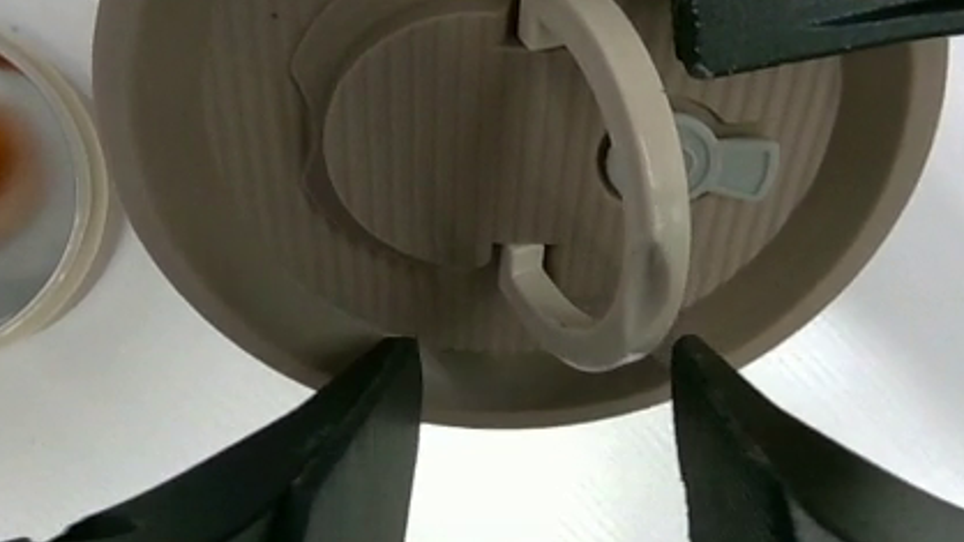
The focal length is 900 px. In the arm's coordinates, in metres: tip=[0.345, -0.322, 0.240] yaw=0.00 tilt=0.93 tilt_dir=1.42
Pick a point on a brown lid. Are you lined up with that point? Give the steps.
Brown lid: pixel (333, 128)
Where the gripper would land if it went straight down: (538, 359)
Offset right in the image ≈ -0.033 m
Offset up in the image ≈ 0.033 m
Image right, in the arm's axes = (cos(yaw), sin(yaw)) = (cos(0.00), sin(0.00)) = (1.000, 0.000)
Image up, in the arm's axes = (-sin(yaw), cos(yaw)) = (0.000, 1.000)
Move = offset right × image right + offset up × image up = -0.033 × (1.000, 0.000) + 0.033 × (0.000, 1.000) = (-0.033, 0.033) m
Goal = tip + move = (0.345, -0.322) + (-0.033, 0.033) = (0.312, -0.289) m
Distance to move = √((-0.033)² + 0.033²) = 0.047 m
Lined up (within 0.02 m)? 0.047 ≥ 0.02, so no
